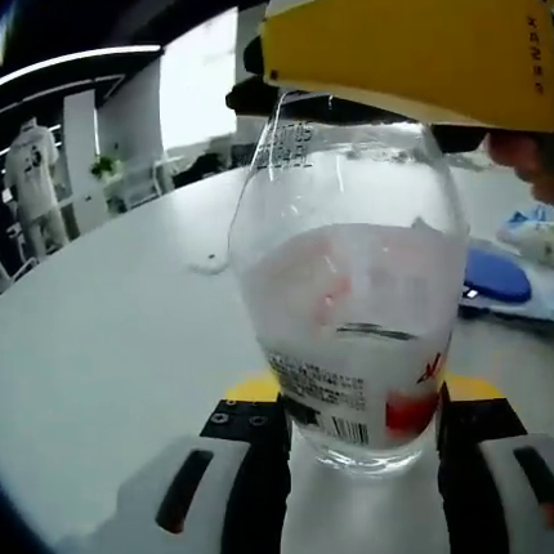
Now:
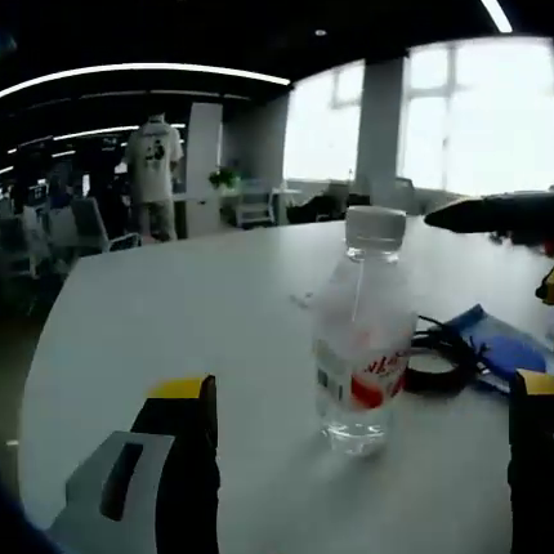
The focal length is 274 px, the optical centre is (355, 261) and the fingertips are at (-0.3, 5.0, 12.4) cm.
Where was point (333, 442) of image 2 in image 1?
[346, 468]
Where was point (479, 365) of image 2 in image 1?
[463, 287]
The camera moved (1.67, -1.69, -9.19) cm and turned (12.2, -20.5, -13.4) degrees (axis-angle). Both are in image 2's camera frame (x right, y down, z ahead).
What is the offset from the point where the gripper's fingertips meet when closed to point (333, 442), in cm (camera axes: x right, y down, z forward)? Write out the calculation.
Match in image 1: (346, 468)
Lens distortion: large, but it has little effect on this depth
Without the rotation = (346, 468) rotated by (-12.2, 20.5, 13.4) degrees = (386, 588)
Disparity in y = 588 − 442 = 146 px
Pixels from centre = 588 − 261 = 327 px
Depth = (focal length × move down − pixels from centre × move ahead) ÷ disparity = (274 × (-1.69) − 327 × (-9.19)) ÷ 146 = (-463.06 − (-3005.13)) ÷ 146 = 2542.07 ÷ 146 = 17.4 cm
Right of the camera ≈ -1.7 cm
Down from the camera ≈ 13.6 cm
Offset = (right, down, depth) − fingertips = (-1.7, 13.6, 17.4) − (-0.3, 5.0, 12.4) = (-1.4, 8.6, 5.0) cm
Between the fingers? no
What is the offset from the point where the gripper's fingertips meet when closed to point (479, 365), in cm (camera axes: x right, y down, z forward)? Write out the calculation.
Match in image 1: (463, 287)
Lens distortion: too large to triangulate
Depth by eye ≈ 28.1 cm
Right of the camera ≈ 14.5 cm
Down from the camera ≈ 12.1 cm
Offset = (right, down, depth) − fingertips = (14.5, 12.1, 28.1) − (-0.3, 5.0, 12.4) = (14.8, 7.1, 15.7) cm
Between the fingers? no
